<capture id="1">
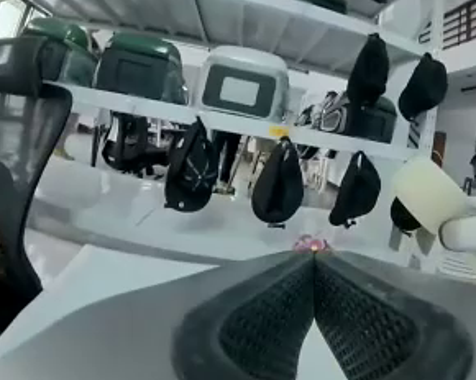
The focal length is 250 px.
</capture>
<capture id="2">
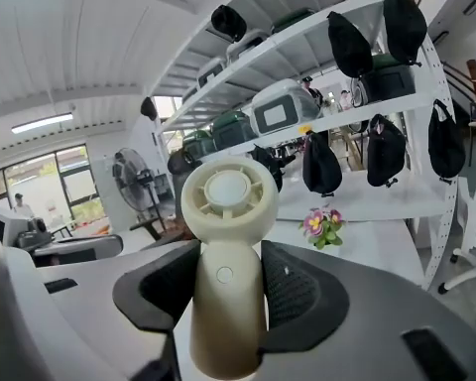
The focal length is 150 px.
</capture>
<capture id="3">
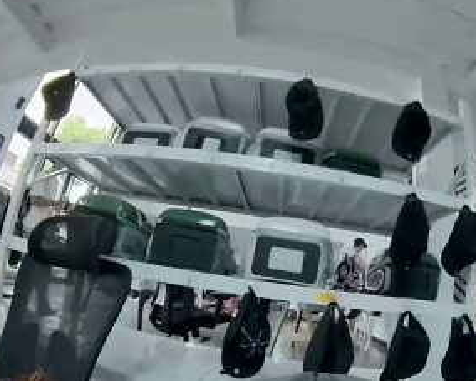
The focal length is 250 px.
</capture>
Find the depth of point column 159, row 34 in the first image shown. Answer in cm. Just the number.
118.0
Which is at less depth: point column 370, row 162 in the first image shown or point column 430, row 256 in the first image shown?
point column 370, row 162 in the first image shown
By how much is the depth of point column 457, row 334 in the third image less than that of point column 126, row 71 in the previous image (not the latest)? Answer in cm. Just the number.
109.3
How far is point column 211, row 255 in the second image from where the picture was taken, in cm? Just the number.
9.0
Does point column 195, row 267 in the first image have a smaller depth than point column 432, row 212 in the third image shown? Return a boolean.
True
